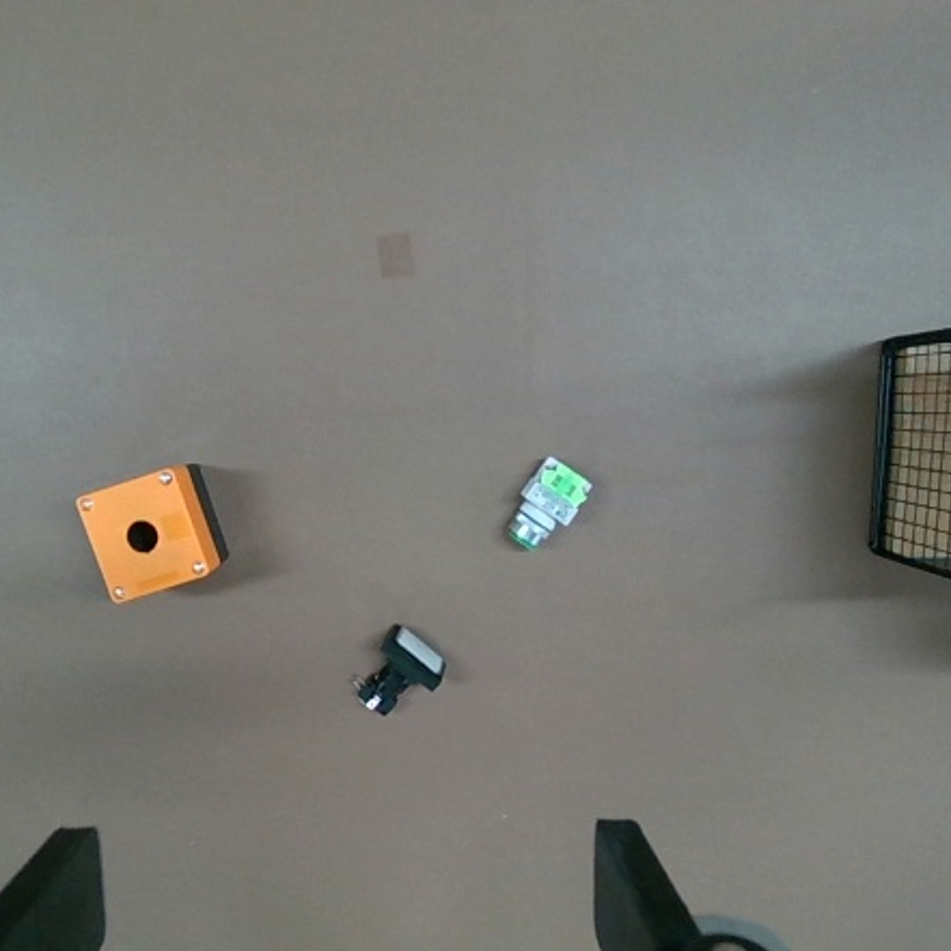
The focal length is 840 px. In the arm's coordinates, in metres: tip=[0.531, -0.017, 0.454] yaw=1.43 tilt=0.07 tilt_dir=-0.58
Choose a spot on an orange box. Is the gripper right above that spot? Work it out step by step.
Orange box: at (152, 535)
Spot straight below the gripper: (411, 515)
Offset right in the picture ≈ -0.174 m
Offset up in the picture ≈ -0.002 m
Picture right, in the arm's axes = (cos(yaw), sin(yaw)) = (cos(1.43), sin(1.43)) = (0.140, 0.990)
Picture up, in the arm's axes = (-sin(yaw), cos(yaw)) = (-0.990, 0.140)
Move = offset right · picture right + offset up · picture up = -0.174 · (0.140, 0.990) + (-0.002) · (-0.990, 0.140) = (-0.022, -0.173) m
Target = tip + move = (0.531, -0.017) + (-0.022, -0.173) = (0.509, -0.190) m
Length of the move = √((-0.022)² + (-0.173)²) = 0.174 m
Lined up (within 0.02 m)? 0.174 ≥ 0.02, so no
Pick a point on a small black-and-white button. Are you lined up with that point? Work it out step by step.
Small black-and-white button: at (404, 665)
Spot straight below the gripper: (411, 515)
Offset right in the picture ≈ -0.005 m
Offset up in the picture ≈ -0.105 m
Picture right, in the arm's axes = (cos(yaw), sin(yaw)) = (cos(1.43), sin(1.43)) = (0.140, 0.990)
Picture up, in the arm's axes = (-sin(yaw), cos(yaw)) = (-0.990, 0.140)
Move = offset right · picture right + offset up · picture up = -0.005 · (0.140, 0.990) + (-0.105) · (-0.990, 0.140) = (0.103, -0.020) m
Target = tip + move = (0.531, -0.017) + (0.103, -0.020) = (0.634, -0.037) m
Length of the move = √(0.103² + (-0.020)²) = 0.105 m
Lined up (within 0.02 m)? 0.105 ≥ 0.02, so no
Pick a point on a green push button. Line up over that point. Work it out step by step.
Green push button: at (555, 503)
Spot straight below the gripper: (411, 515)
Offset right in the picture ≈ 0.104 m
Offset up in the picture ≈ 0.011 m
Picture right, in the arm's axes = (cos(yaw), sin(yaw)) = (cos(1.43), sin(1.43)) = (0.140, 0.990)
Picture up, in the arm's axes = (-sin(yaw), cos(yaw)) = (-0.990, 0.140)
Move = offset right · picture right + offset up · picture up = 0.104 · (0.140, 0.990) + 0.011 · (-0.990, 0.140) = (0.004, 0.104) m
Target = tip + move = (0.531, -0.017) + (0.004, 0.104) = (0.535, 0.087) m
Length of the move = √(0.004² + 0.104²) = 0.104 m
Lined up already (within 0.02 m)? 0.104 ≥ 0.02, so no
